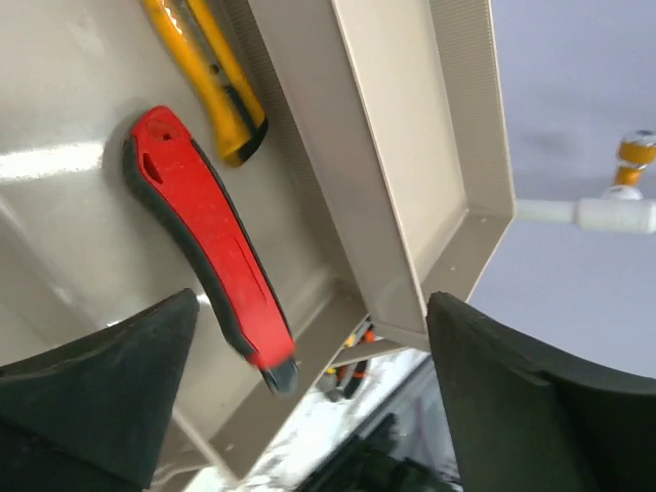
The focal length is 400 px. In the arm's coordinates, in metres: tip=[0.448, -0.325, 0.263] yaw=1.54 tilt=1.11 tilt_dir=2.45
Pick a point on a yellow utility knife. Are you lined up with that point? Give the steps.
Yellow utility knife: pixel (186, 25)
Going straight down, the gripper lands at: (222, 284)
Gap right in the image ≈ 0.000 m
Gap up in the image ≈ 0.122 m
Image right, in the arm's axes = (cos(yaw), sin(yaw)) = (cos(1.54), sin(1.54)) = (0.031, 1.000)
Image up, in the arm's axes = (-sin(yaw), cos(yaw)) = (-1.000, 0.031)
Move = gap right * image right + gap up * image up = 0.000 * (0.031, 1.000) + 0.122 * (-1.000, 0.031) = (-0.122, 0.004) m
Goal = tip + move = (0.448, -0.325) + (-0.122, 0.004) = (0.326, -0.321) m
Distance to move = sqrt((-0.122)^2 + 0.004^2) = 0.122 m
Lined up (within 0.02 m)? 0.122 >= 0.02, so no
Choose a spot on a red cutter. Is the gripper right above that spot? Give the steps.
Red cutter: pixel (169, 174)
Going straight down, the gripper lands at: (222, 284)
Gap right in the image ≈ -0.012 m
Gap up in the image ≈ 0.051 m
Image right, in the arm's axes = (cos(yaw), sin(yaw)) = (cos(1.54), sin(1.54)) = (0.031, 1.000)
Image up, in the arm's axes = (-sin(yaw), cos(yaw)) = (-1.000, 0.031)
Move = gap right * image right + gap up * image up = -0.012 * (0.031, 1.000) + 0.051 * (-1.000, 0.031) = (-0.051, -0.010) m
Goal = tip + move = (0.448, -0.325) + (-0.051, -0.010) = (0.397, -0.335) m
Distance to move = sqrt((-0.051)^2 + (-0.010)^2) = 0.052 m
Lined up (within 0.02 m)? 0.052 >= 0.02, so no
